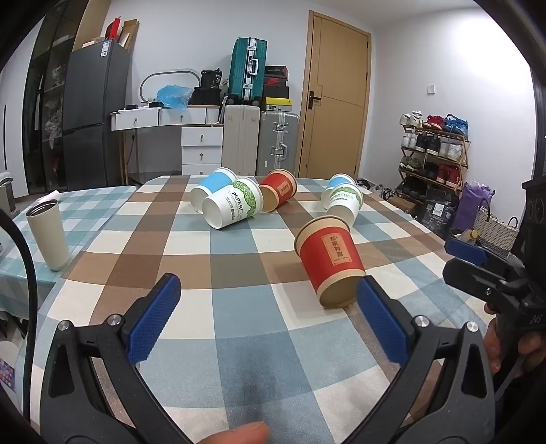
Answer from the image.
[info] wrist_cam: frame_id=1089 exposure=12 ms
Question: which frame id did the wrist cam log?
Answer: frame 1089

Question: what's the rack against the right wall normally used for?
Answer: storing shoes

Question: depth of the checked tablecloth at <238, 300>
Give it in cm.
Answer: 20.5

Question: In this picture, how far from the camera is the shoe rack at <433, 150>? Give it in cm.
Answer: 134.7

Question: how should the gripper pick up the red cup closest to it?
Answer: close the jaws gently around its sides so the cup doesn't get crushed.

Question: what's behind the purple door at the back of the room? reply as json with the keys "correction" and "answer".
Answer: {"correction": "the door is brown, not purple", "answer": "it's closed, so you can't see what's behind it"}

